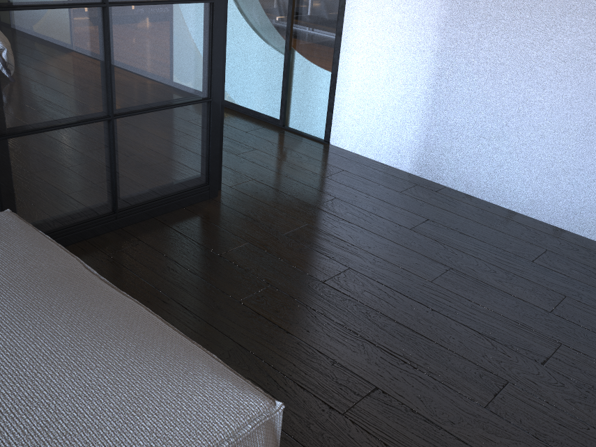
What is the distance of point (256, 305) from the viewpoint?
6.48 feet

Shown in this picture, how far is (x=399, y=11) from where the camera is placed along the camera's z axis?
293 cm

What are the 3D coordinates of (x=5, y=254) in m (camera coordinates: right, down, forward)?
(-0.66, 0.07, 1.40)

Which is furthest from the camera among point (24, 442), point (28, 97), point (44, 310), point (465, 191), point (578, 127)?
point (465, 191)

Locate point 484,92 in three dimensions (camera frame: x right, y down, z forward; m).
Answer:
(0.84, -0.59, 2.76)

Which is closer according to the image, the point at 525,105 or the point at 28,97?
the point at 28,97

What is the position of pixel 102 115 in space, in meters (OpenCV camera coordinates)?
(-0.67, -0.37, 2.13)

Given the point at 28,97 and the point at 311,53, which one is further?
the point at 311,53

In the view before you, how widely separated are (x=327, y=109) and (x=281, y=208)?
3.22 ft

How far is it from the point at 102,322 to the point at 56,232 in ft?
3.46

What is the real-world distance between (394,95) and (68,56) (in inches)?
65.1

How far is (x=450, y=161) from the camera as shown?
298cm

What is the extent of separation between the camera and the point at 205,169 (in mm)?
2598

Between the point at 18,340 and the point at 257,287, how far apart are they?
1.02 meters

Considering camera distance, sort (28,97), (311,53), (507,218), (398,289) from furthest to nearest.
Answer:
(311,53)
(507,218)
(398,289)
(28,97)

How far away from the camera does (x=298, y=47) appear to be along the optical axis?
11.3ft

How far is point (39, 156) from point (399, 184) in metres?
1.67

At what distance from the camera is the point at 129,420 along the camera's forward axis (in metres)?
1.00

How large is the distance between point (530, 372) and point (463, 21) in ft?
5.35

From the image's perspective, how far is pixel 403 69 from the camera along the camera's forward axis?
3010 mm

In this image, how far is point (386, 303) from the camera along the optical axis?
6.72ft

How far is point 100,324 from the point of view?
1.20 metres

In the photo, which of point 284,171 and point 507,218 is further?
point 284,171
